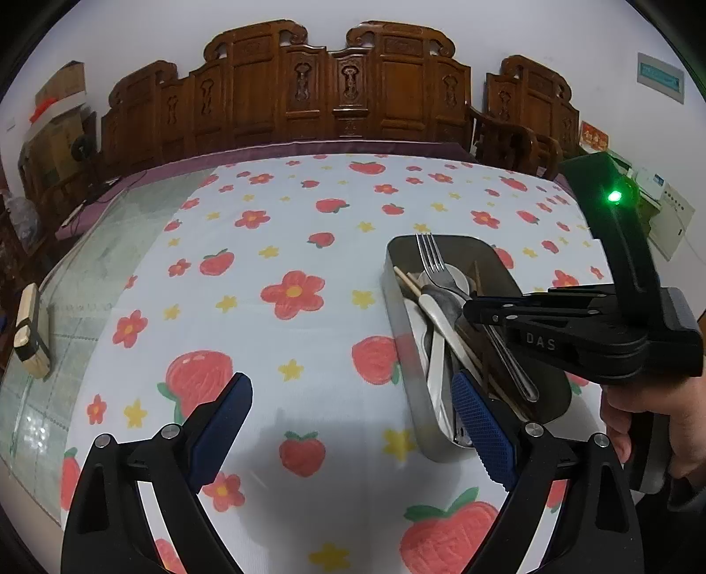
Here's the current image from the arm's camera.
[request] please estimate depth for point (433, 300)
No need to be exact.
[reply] 24 centimeters.
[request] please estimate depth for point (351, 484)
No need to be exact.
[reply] 16 centimeters.
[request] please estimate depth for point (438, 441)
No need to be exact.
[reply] 15 centimeters.
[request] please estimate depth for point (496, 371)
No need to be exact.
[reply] 21 centimeters.
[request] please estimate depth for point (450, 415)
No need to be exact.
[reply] 20 centimeters.
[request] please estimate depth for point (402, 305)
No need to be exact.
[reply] 21 centimeters.
